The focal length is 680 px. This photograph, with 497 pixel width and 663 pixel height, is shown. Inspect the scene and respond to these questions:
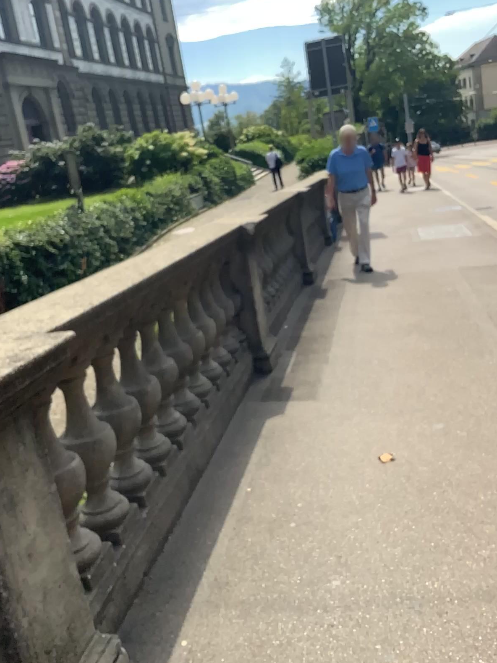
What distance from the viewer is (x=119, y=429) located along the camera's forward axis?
2.59 m

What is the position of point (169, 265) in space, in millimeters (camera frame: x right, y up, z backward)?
(-345, 291, -2971)

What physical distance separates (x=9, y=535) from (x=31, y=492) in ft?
0.40

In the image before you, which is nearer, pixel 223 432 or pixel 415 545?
pixel 415 545

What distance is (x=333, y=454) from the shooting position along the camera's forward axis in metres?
3.29

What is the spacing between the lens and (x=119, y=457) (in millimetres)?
2621

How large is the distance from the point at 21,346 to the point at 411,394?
2670mm

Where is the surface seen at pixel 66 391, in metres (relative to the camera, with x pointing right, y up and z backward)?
(-0.58, -0.19, -2.16)

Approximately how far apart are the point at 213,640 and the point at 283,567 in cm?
41

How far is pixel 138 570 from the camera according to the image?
2.43 meters

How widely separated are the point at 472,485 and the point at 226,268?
2061 millimetres

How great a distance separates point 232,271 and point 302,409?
1056mm

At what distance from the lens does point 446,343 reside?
4613 mm

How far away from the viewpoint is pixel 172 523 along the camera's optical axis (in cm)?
281

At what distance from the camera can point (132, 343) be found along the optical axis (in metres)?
2.73

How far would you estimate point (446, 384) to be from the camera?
3940mm

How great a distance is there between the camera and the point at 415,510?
8.88 ft

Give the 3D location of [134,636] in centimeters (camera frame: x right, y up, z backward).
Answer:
(-35, -95, -217)

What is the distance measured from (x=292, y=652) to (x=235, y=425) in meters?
1.80
